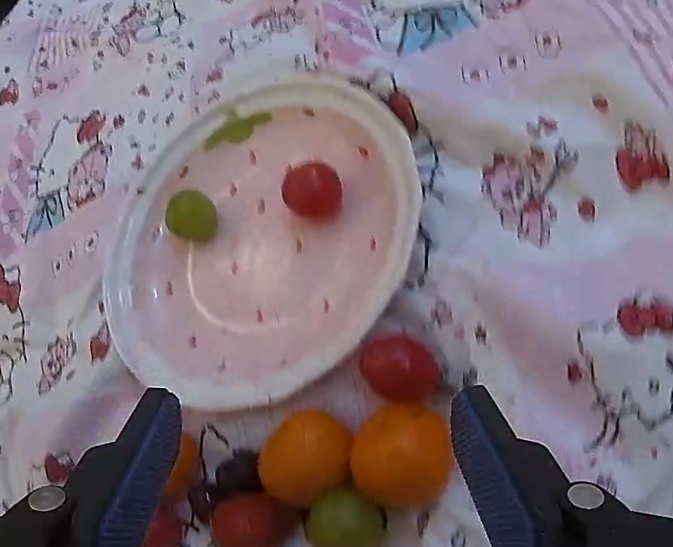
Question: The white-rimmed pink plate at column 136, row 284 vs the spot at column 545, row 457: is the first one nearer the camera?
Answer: no

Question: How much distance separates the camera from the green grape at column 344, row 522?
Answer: About 183mm.

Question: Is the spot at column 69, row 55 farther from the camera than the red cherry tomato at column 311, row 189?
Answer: yes

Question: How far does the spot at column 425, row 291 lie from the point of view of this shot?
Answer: Close to 228mm.

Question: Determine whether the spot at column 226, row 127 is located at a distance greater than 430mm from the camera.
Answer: no

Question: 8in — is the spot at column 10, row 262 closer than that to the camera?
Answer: no

